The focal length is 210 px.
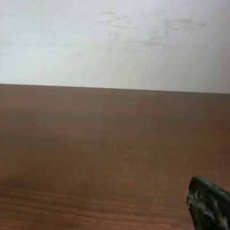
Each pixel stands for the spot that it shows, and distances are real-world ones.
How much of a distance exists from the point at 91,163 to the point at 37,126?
0.162 meters

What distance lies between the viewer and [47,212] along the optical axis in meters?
0.262

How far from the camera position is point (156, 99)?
1.929 ft

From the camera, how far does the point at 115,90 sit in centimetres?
62.2

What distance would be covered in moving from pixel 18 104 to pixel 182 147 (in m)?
0.397

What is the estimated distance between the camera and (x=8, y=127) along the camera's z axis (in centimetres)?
41.7

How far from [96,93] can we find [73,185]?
1.100ft

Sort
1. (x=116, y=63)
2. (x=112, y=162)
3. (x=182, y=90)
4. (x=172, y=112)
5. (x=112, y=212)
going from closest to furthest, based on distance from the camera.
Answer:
1. (x=112, y=212)
2. (x=112, y=162)
3. (x=172, y=112)
4. (x=116, y=63)
5. (x=182, y=90)

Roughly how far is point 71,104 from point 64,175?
247mm

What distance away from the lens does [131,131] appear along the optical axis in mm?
444

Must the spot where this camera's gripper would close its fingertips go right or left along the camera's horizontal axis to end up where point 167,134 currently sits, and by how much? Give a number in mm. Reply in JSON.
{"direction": "right", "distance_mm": 119}

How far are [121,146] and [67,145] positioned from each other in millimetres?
102

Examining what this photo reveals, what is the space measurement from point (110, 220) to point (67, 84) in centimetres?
44.5

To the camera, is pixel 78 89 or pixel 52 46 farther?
pixel 78 89

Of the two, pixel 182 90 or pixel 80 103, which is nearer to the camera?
pixel 80 103

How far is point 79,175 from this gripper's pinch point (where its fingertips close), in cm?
24.2

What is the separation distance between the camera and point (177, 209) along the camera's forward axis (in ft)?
0.952

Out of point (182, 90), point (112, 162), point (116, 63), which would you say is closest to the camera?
point (112, 162)

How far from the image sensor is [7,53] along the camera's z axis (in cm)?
56.7

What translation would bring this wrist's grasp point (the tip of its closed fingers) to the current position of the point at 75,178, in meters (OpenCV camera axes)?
(-0.048, 0.065, 0.224)

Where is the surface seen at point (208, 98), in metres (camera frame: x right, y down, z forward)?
(0.255, -0.045, 0.614)

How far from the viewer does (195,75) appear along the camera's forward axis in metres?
0.622

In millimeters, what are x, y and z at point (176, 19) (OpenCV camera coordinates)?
(153, -241, 546)

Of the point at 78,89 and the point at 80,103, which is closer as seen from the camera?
the point at 80,103

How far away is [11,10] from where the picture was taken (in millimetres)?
514

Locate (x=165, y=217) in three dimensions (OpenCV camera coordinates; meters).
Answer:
(0.063, 0.132, 0.278)

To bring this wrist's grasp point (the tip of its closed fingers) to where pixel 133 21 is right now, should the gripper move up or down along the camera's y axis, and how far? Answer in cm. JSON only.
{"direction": "up", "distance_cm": 27.5}
